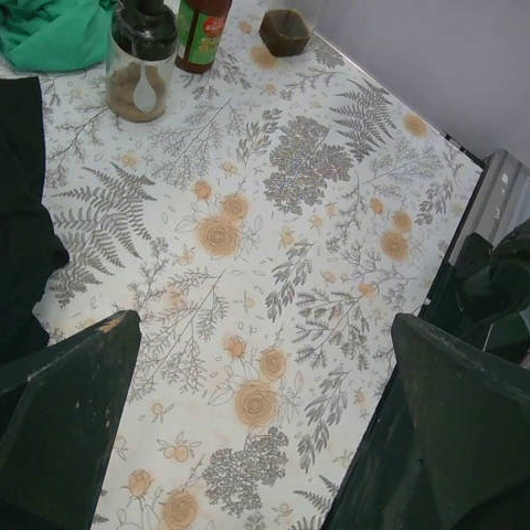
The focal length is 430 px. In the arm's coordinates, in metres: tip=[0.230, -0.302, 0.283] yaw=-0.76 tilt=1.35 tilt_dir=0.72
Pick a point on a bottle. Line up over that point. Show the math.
Bottle: at (144, 28)
Going straight down, the gripper lands at: (158, 413)
Error right in the picture ~ -0.066 m
Error up in the picture ~ 0.304 m
Picture right, in the arm's axes = (cos(yaw), sin(yaw)) = (cos(-0.76), sin(-0.76)) = (0.725, -0.689)
Picture up, in the arm's axes = (-sin(yaw), cos(yaw)) = (0.689, 0.725)
Move = error right * picture right + error up * picture up = -0.066 * (0.725, -0.689) + 0.304 * (0.689, 0.725) = (0.162, 0.266) m
Target = tip + move = (0.230, -0.302) + (0.162, 0.266) = (0.392, -0.036) m
Length of the move = sqrt(0.162**2 + 0.266**2) = 0.311 m
Lined up to begin with (within 0.02 m)? 0.311 >= 0.02, so no
